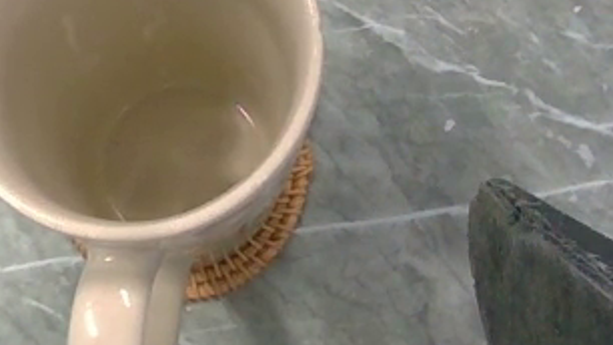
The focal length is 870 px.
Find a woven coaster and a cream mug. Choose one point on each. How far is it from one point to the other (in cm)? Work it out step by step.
Woven coaster: at (223, 273), depth ≈ 32.9 cm
Cream mug: at (129, 43), depth ≈ 28.3 cm
Difference across the image ≈ 8.9 cm
Depth difference = 32.9 - 28.3 = 4.6 cm
Distance = sqrt(difference across the image^2 + depth difference^2) = sqrt(8.9^2 + 4.6^2) = 10.0 cm
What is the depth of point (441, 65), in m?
0.36
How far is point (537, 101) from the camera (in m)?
0.35
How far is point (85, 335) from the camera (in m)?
0.20
